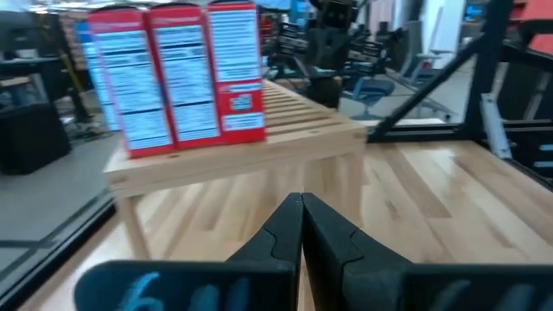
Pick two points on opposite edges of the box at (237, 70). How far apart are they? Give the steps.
True size: about 4.1 cm
Edge pixels: (213, 73), (260, 68)
Size in pixels = sqrt((260 - 213)^2 + (73 - 68)^2) = 47 px
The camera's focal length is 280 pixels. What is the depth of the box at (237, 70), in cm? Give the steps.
Distance from the camera = focal length * true size / size in pixels = 280 * 4.1 / 47 = 24.4 cm
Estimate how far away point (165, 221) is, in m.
0.44
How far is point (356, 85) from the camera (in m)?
2.87
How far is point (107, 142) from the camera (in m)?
3.39
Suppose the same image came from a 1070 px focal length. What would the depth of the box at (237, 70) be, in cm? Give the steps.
Distance from the camera = focal length * true size / size in pixels = 1070 * 4.1 / 47 = 93.3 cm
